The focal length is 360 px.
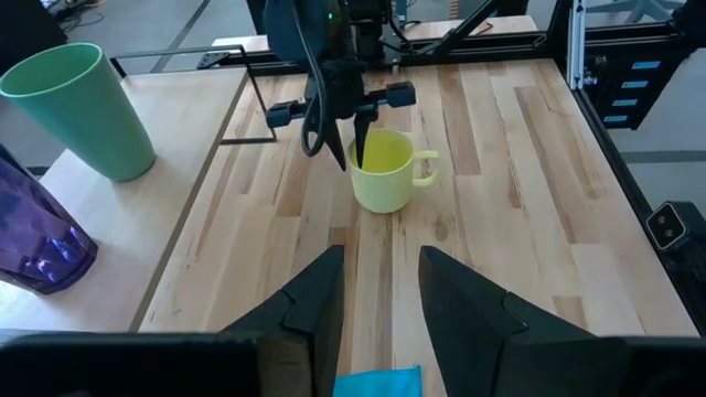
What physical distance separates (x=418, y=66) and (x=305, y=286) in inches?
29.00

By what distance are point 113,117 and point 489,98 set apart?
576 mm

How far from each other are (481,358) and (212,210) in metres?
0.54

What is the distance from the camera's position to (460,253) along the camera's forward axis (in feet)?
1.49

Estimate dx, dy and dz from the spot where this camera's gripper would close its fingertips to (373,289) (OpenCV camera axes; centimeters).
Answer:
(1.2, 8.8, 32.6)

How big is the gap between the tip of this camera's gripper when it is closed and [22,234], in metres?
0.30

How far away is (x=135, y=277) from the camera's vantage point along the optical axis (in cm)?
30.7

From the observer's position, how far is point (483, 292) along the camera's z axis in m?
0.07

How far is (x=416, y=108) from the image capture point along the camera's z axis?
650mm

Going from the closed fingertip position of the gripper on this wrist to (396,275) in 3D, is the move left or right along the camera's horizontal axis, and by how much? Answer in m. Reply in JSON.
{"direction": "right", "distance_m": 0.041}

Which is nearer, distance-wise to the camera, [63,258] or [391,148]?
[63,258]

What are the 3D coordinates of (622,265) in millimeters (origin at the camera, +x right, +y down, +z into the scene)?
(318, 76, 421)

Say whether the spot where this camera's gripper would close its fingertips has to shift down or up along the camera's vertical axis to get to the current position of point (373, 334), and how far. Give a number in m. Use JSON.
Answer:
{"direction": "down", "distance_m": 0.131}

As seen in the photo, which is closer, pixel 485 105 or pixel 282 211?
pixel 282 211

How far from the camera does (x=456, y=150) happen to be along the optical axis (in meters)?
0.57

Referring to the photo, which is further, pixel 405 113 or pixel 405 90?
pixel 405 113

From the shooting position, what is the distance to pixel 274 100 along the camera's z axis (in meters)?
0.71

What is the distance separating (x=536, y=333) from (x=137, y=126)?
16.24 inches

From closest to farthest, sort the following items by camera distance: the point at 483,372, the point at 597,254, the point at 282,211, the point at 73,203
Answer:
1. the point at 483,372
2. the point at 73,203
3. the point at 597,254
4. the point at 282,211

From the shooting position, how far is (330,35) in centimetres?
32.8

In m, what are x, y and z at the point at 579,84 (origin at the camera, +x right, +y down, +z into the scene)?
(0.405, -0.212, 0.639)

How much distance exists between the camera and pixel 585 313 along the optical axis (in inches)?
15.37

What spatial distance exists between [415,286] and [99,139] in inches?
14.46

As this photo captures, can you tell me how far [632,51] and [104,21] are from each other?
4109 millimetres

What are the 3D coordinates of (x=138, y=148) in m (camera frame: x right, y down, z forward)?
(-0.228, -0.056, 0.373)

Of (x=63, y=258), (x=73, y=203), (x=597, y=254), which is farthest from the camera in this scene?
(x=597, y=254)

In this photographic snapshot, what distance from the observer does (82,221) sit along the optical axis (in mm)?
355
